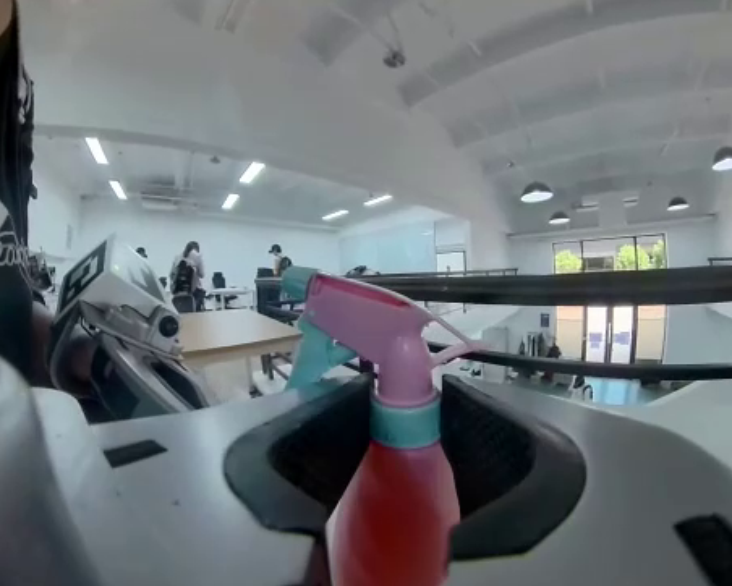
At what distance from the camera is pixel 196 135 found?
86.03 inches

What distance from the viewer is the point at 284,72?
237.9 cm

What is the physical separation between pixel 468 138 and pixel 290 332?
508.9cm

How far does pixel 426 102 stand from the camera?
3385mm

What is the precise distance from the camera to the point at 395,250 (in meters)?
6.743

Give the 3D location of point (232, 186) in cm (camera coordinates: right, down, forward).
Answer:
(-394.4, -292.3, 639.7)

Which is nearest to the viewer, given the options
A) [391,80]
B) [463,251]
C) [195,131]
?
[195,131]

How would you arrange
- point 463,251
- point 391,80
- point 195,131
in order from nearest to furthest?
1. point 195,131
2. point 391,80
3. point 463,251

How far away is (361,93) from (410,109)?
3.108 ft

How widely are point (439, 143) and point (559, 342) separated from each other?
7056mm

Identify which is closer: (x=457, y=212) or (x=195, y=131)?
(x=195, y=131)

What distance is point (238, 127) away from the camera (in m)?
2.396

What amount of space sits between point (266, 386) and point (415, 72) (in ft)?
14.494

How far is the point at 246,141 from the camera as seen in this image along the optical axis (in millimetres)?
2506

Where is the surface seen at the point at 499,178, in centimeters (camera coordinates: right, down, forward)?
(351.4, -303.1, 544.1)

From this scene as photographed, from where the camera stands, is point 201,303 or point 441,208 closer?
point 201,303

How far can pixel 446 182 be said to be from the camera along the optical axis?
4589mm

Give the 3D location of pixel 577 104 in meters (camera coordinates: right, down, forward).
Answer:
(3.460, -3.141, 2.422)

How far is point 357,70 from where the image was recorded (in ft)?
8.819

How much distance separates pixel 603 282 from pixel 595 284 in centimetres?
2.1

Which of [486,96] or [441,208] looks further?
[441,208]

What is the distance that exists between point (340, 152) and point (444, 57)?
206.0cm

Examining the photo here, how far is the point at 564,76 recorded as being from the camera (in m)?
2.079
